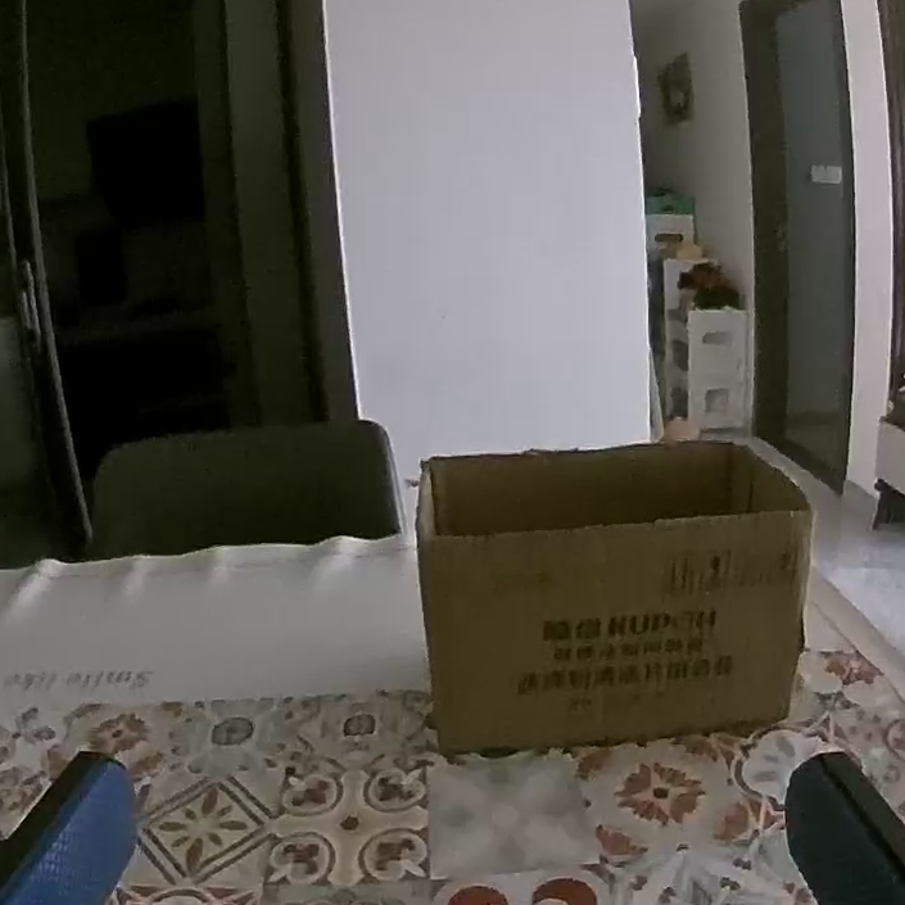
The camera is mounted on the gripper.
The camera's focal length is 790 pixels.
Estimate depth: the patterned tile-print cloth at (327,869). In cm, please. ~40.2 cm
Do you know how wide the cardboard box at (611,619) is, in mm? ~229 mm
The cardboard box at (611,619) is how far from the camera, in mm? ~448 mm
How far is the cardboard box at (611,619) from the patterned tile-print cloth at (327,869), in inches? ~8.4 in
